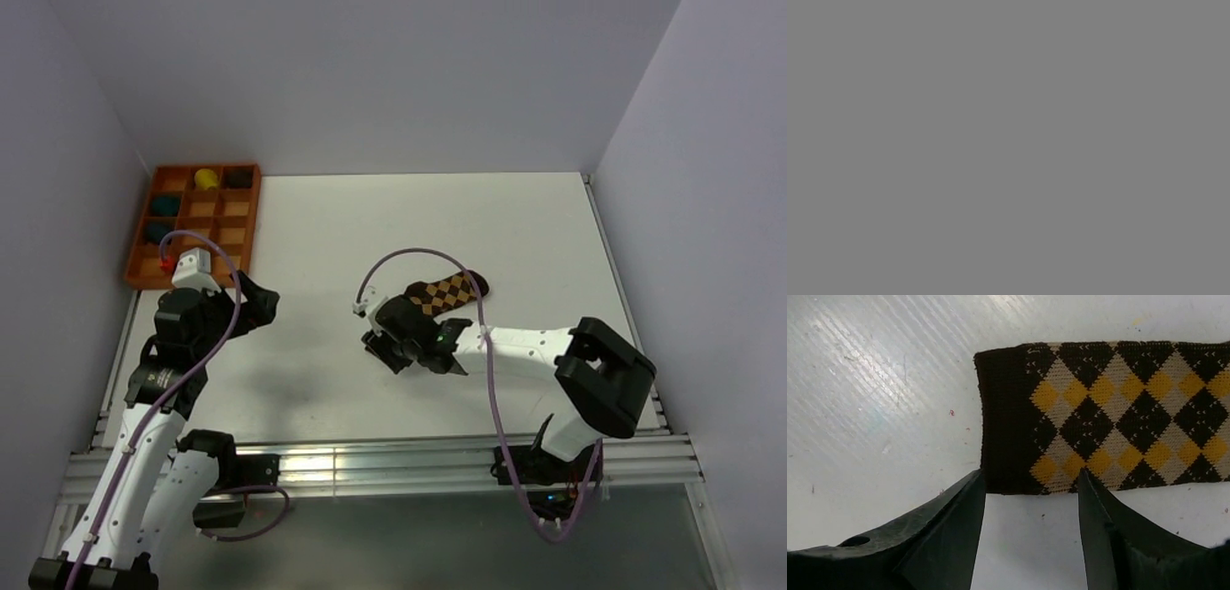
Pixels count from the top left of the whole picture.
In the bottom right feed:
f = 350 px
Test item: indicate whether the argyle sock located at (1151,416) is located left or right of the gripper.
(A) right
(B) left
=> A
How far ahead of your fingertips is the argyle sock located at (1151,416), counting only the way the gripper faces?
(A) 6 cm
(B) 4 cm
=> B
